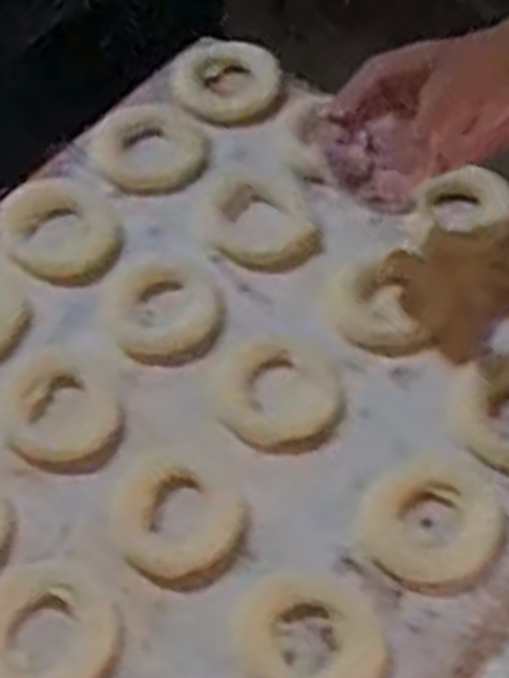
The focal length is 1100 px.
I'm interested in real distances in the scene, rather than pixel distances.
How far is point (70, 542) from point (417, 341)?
241 mm

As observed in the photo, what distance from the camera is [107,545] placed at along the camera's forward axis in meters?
0.601

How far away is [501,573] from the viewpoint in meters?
0.595

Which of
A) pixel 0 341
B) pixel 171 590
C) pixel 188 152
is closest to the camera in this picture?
pixel 171 590

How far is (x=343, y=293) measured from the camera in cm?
69.3

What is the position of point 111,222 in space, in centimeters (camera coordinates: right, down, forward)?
(-9.3, -7.6, 72.0)

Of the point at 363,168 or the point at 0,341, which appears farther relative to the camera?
the point at 0,341

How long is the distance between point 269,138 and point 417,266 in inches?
6.30

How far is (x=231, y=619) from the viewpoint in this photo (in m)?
0.576

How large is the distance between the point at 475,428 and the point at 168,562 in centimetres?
19.1

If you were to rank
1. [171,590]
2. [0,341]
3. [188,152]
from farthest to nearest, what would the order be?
1. [188,152]
2. [0,341]
3. [171,590]

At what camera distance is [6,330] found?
2.251ft

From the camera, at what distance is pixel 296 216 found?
2.370ft

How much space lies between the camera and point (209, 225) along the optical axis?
71.7cm

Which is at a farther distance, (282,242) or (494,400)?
(282,242)

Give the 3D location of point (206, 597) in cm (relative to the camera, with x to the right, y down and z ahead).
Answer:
(-2.5, 13.7, 58.7)

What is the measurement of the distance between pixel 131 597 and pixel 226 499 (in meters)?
0.075

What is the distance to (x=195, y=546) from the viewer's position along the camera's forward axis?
602 millimetres

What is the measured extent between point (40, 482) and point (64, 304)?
4.89 inches

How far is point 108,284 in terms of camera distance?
69.9 centimetres

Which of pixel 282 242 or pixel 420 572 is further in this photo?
pixel 282 242

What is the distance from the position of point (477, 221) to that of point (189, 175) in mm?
194

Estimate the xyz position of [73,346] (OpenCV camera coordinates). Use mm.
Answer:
(-111, 4, 675)
